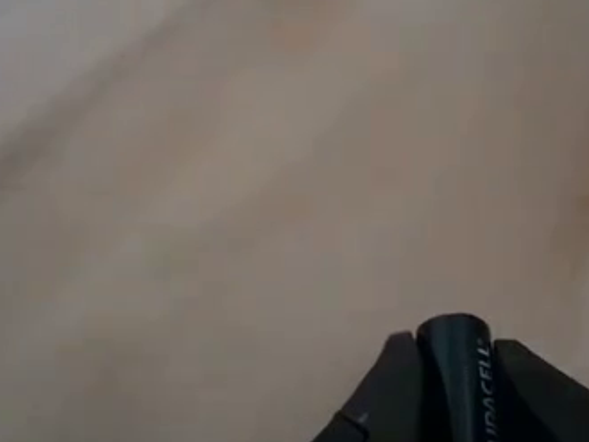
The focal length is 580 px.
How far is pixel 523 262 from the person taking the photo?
0.117 metres

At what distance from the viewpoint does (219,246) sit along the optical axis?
129mm

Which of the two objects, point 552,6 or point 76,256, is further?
point 552,6

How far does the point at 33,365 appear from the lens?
11.6 cm

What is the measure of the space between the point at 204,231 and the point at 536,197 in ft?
0.245

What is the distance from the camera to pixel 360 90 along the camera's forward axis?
0.507ft

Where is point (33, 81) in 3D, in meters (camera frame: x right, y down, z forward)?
(-0.066, -0.036, 0.168)

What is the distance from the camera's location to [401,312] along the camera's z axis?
0.372 feet

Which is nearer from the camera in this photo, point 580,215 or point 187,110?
point 580,215

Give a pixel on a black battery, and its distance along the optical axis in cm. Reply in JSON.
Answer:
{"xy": [457, 407], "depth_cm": 8.2}

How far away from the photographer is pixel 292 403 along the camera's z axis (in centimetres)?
10.5

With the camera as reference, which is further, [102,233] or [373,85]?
[373,85]

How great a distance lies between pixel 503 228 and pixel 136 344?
79 millimetres

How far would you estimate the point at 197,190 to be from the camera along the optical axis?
0.456ft

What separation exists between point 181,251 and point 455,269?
5.8cm

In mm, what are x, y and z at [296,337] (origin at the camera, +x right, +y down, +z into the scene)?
(1, 23, 113)

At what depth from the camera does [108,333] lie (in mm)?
119

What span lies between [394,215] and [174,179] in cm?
5.2
